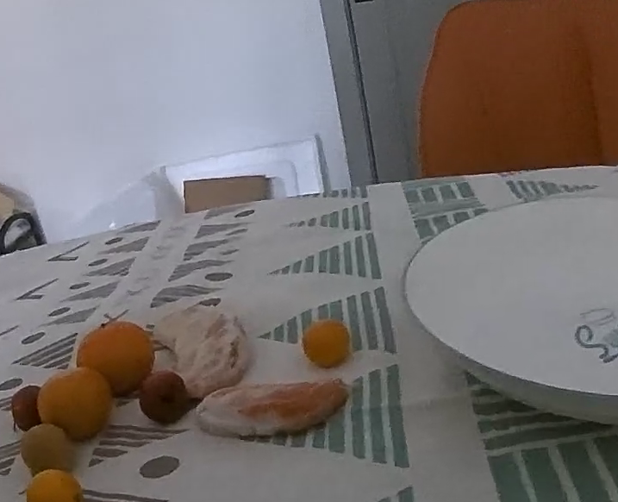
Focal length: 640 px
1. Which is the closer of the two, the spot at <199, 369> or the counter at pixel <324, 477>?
The counter at pixel <324, 477>
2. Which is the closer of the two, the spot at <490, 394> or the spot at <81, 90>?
The spot at <490, 394>
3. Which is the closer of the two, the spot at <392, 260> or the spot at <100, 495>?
The spot at <100, 495>
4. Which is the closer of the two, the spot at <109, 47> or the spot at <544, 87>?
The spot at <544, 87>
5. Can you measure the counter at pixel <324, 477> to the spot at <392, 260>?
20.2 cm
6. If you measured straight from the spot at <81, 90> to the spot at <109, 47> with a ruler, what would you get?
15.8 cm
